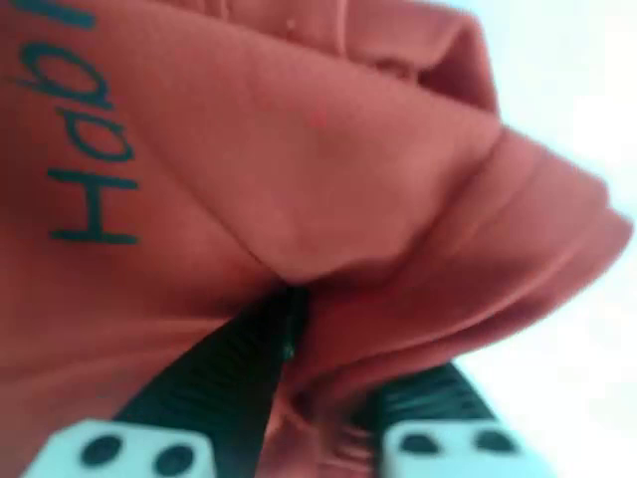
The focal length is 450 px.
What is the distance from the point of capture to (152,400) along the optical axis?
3.43 inches

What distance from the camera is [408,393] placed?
3.54 inches

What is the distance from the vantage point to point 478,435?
0.079m

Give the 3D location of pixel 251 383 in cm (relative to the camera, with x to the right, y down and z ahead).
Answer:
(-1.6, 3.0, 9.3)

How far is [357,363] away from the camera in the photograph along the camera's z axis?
102 millimetres

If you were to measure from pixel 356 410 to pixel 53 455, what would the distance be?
5.7cm

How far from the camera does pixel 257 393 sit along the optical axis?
9.3 cm

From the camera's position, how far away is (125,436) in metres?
0.075

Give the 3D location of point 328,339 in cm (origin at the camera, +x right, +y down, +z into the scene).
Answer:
(0.0, 2.5, 11.1)

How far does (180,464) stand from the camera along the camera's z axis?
0.074m

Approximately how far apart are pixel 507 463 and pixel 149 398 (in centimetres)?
6.5

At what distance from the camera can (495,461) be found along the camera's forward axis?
2.90 inches

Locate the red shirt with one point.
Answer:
[300, 150]
